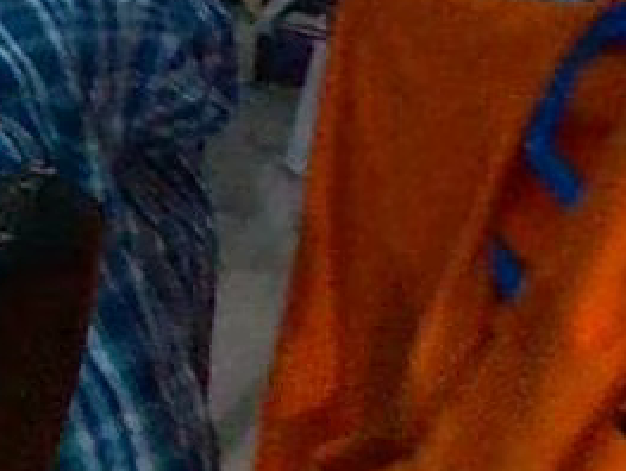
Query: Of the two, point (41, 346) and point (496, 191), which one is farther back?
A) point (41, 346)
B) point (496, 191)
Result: B
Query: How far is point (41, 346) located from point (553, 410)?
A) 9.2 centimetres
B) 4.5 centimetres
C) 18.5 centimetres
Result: C
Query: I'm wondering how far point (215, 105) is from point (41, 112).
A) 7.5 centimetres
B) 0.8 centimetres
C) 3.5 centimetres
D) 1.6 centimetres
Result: A
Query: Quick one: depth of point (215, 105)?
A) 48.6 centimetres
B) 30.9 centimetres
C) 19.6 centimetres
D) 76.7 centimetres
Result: B
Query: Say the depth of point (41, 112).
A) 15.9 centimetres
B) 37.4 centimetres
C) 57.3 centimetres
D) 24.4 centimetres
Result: D
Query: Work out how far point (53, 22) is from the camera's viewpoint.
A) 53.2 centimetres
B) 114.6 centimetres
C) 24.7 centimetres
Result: C
